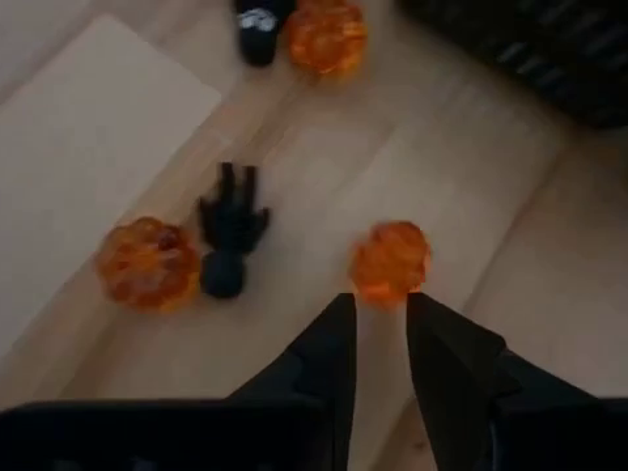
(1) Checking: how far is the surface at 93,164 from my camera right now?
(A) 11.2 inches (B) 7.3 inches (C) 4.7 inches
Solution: C
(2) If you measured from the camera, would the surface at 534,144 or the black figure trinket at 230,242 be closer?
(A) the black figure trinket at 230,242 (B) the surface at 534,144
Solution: A
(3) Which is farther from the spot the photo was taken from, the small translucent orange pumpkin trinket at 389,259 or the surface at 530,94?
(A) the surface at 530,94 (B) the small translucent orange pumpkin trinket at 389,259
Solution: A
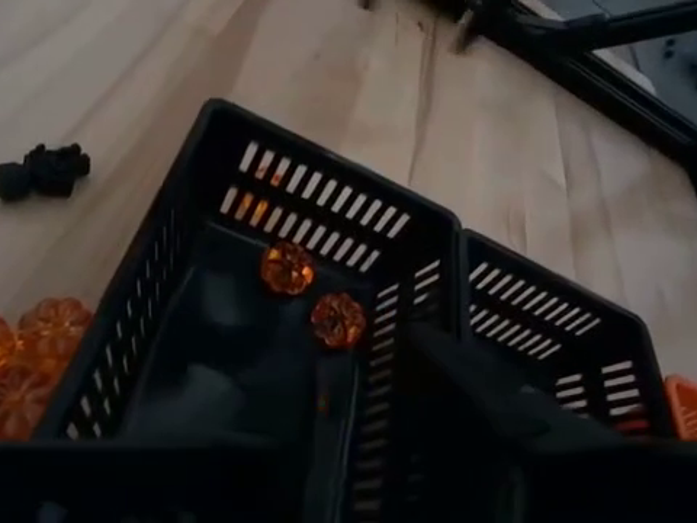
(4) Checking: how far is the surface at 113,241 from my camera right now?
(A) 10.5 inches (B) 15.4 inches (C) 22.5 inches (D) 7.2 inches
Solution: D
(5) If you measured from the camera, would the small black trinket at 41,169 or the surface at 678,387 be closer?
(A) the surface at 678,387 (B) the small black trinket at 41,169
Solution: B
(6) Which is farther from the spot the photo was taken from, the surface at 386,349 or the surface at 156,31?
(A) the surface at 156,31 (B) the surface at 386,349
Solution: A
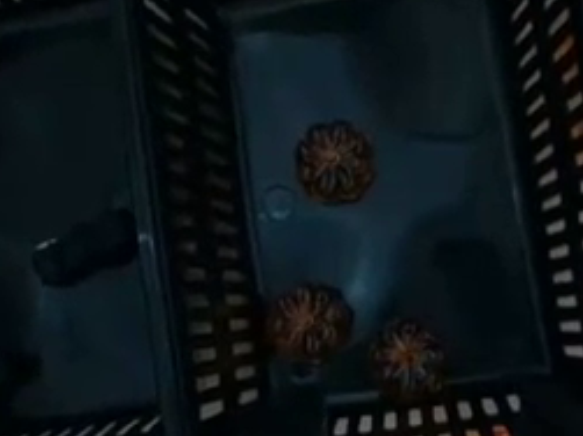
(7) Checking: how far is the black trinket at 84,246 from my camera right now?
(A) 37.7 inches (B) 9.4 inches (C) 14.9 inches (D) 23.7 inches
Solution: B
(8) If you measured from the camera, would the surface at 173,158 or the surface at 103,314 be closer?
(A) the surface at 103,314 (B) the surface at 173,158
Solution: B
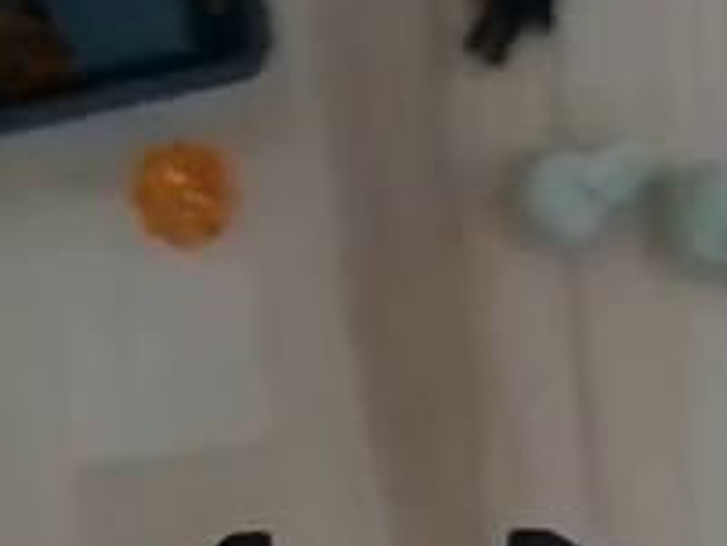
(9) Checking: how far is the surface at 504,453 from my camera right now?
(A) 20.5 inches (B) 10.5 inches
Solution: B
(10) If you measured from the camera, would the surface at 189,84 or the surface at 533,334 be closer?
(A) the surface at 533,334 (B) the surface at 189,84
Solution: B
